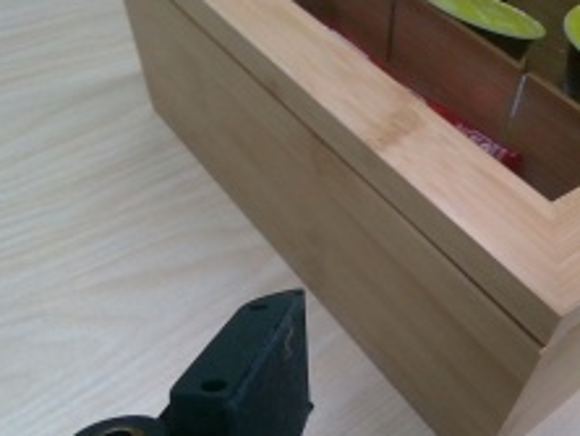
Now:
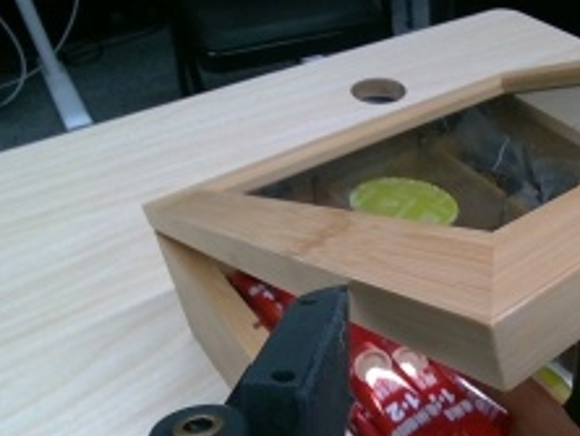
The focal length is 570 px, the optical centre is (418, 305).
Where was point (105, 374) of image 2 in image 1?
[49, 139]
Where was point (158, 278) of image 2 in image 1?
[115, 55]
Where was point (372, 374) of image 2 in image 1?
hidden
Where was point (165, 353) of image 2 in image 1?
[121, 124]
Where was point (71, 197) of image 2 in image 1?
out of view
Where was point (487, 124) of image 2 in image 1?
out of view
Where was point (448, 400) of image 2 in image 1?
hidden
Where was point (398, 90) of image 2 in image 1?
out of view
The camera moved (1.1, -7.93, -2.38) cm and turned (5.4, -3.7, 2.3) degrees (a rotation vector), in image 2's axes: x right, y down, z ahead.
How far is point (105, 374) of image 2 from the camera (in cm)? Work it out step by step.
Same point in image 1: (49, 139)
Lens distortion: small
Corrected for the turn = (49, 139) rotated by (-5.4, 3.7, -2.3) degrees = (101, 214)
Parallax in y = 214 - 374 = -160 px
Pixels from centre = 214 - 305 = -91 px
Depth = (focal length * move down - pixels from centre * move ahead) / parallax = (570 * (-7.93) - (-91) * (-2.38)) / (-160) = (-4520.1 - 216.58) / (-160) = -4736.68 / (-160) = 29.6 cm
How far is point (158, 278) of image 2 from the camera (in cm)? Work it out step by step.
Same point in image 1: (115, 55)
Lens distortion: small
Corrected for the turn = (115, 55) rotated by (-5.4, 3.7, -2.3) degrees = (162, 134)
Parallax in y = 134 - 278 = -144 px
Pixels from centre = 134 - 305 = -171 px
Depth = (focal length * move down - pixels from centre * move ahead) / parallax = (570 * (-7.93) - (-171) * (-2.38)) / (-144) = (-4520.1 - 406.98) / (-144) = -4927.08 / (-144) = 34.2 cm
